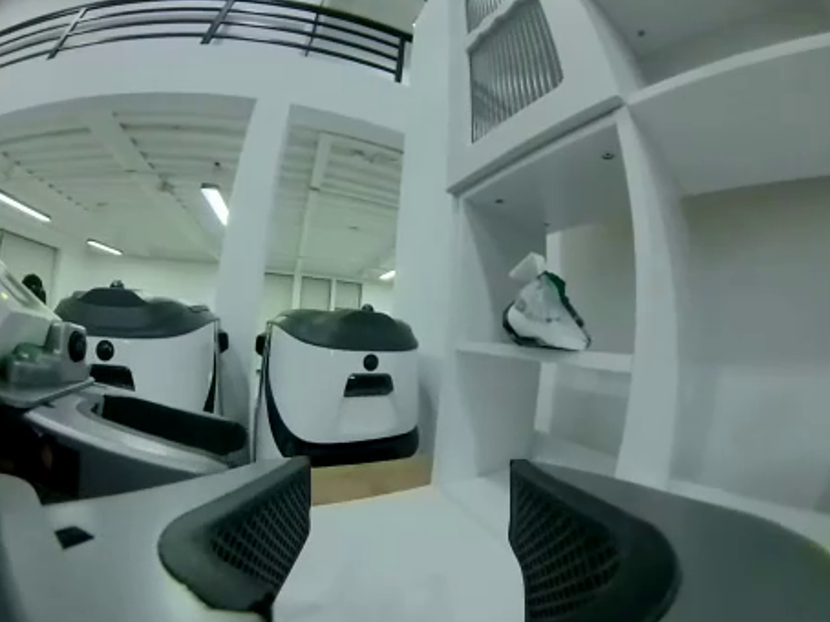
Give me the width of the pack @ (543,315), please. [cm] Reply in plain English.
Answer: The breadth of the pack @ (543,315) is about 7.2 centimeters.
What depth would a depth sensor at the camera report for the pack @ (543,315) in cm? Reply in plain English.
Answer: The distance between the lens and the pack @ (543,315) is 25.8 centimeters.
